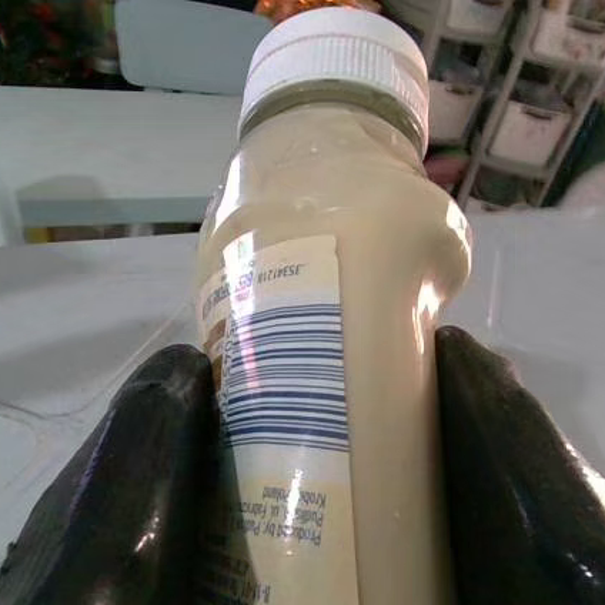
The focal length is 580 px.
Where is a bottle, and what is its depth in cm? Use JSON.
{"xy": [334, 250], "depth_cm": 7.7}
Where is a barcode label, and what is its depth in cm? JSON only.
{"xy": [283, 398], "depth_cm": 7.4}
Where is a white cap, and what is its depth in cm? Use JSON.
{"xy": [343, 43], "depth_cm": 10.6}
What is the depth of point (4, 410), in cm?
15.2
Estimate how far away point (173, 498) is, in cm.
6.4
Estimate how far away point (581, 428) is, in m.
0.206
